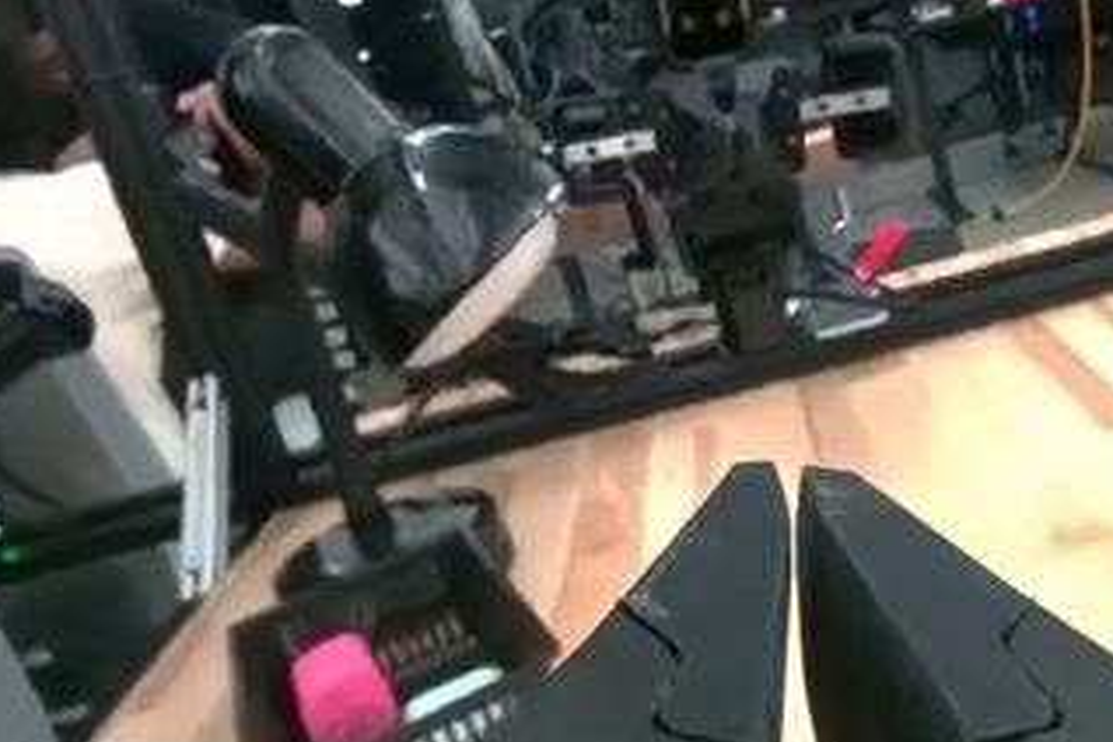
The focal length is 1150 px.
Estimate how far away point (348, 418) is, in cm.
60.6
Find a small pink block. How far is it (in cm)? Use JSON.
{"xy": [344, 691], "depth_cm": 45.9}
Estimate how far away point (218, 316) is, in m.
0.744
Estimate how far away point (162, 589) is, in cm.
79.6
